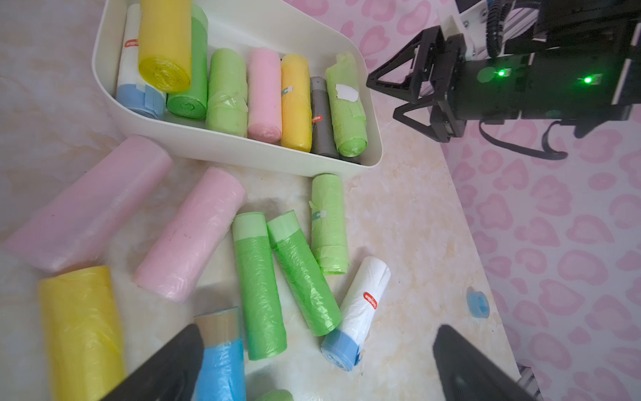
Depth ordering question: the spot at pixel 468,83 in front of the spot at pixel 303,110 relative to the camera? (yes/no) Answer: Yes.
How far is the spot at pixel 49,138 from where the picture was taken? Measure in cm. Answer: About 23.3 cm.
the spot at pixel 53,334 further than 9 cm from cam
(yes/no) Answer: Yes.
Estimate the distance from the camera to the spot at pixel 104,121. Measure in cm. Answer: About 26.3 cm.
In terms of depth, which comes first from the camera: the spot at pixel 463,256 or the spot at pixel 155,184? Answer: The spot at pixel 155,184.
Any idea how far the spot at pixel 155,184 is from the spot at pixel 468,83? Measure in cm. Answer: About 32.3 cm.
